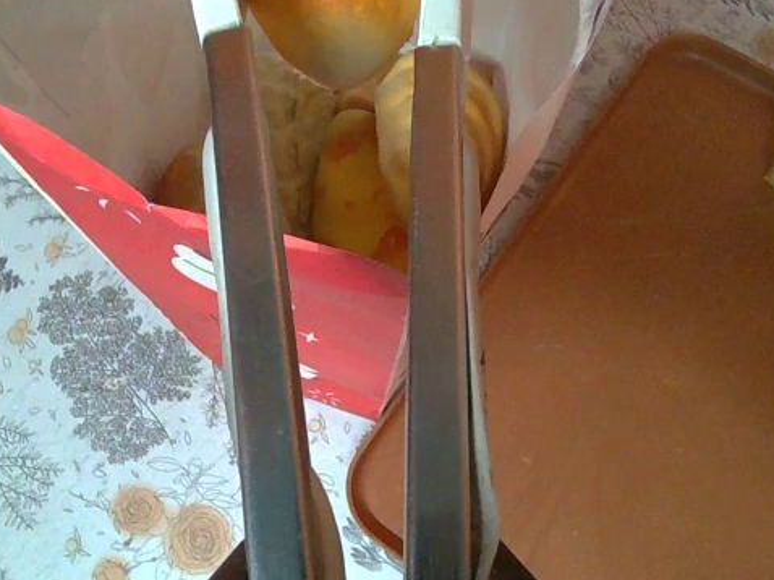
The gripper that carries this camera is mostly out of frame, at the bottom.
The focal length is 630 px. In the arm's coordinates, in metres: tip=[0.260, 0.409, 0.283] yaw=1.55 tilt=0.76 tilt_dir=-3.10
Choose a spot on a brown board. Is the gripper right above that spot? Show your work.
Brown board: at (674, 331)
Going straight down, the gripper lands at: (363, 563)
Error right in the picture ≈ 0.170 m
Error up in the picture ≈ 0.119 m
Picture right, in the arm's axes = (cos(yaw), sin(yaw)) = (cos(1.55), sin(1.55)) = (0.021, 1.000)
Picture up, in the arm's axes = (-sin(yaw), cos(yaw)) = (-1.000, 0.021)
Move = error right · picture right + error up · picture up = 0.170 · (0.021, 1.000) + 0.119 · (-1.000, 0.021) = (-0.115, 0.172) m
Target = tip + move = (0.260, 0.409) + (-0.115, 0.172) = (0.145, 0.581) m
Length of the move = √((-0.115)² + 0.172²) = 0.207 m
Lined up (within 0.02 m)? 0.207 ≥ 0.02, so no
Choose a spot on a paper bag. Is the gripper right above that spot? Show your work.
Paper bag: at (80, 63)
Going straight down, the gripper lands at: (363, 563)
Error right in the picture ≈ -0.084 m
Error up in the picture ≈ 0.138 m
Picture right, in the arm's axes = (cos(yaw), sin(yaw)) = (cos(1.55), sin(1.55)) = (0.021, 1.000)
Picture up, in the arm's axes = (-sin(yaw), cos(yaw)) = (-1.000, 0.021)
Move = error right · picture right + error up · picture up = -0.084 · (0.021, 1.000) + 0.138 · (-1.000, 0.021) = (-0.140, -0.081) m
Target = tip + move = (0.260, 0.409) + (-0.140, -0.081) = (0.120, 0.328) m
Length of the move = √((-0.140)² + (-0.081)²) = 0.162 m
Lined up (within 0.02 m)? 0.162 ≥ 0.02, so no
